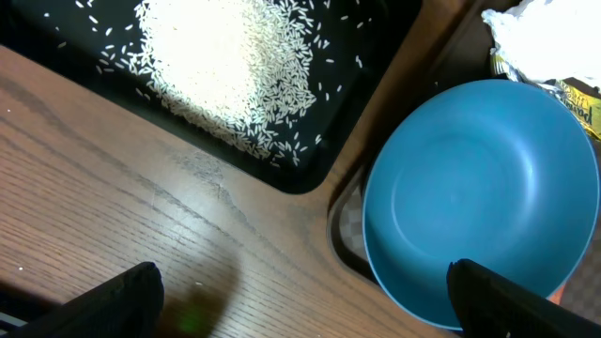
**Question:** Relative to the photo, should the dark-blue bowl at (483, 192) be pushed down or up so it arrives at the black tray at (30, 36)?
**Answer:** up

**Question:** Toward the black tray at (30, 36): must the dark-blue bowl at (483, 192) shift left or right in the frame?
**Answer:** left

